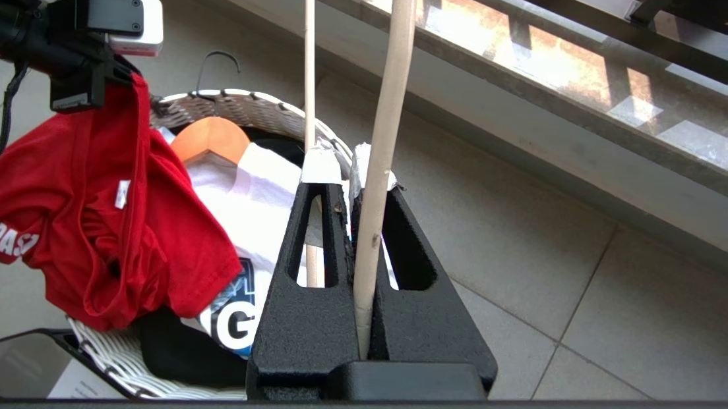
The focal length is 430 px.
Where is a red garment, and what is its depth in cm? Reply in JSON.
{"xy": [137, 258], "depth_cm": 41.6}
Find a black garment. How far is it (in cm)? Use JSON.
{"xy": [184, 357], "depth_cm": 45.5}
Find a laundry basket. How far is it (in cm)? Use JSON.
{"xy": [254, 110], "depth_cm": 52.5}
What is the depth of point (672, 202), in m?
0.590
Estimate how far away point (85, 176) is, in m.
0.431
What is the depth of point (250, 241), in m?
0.440
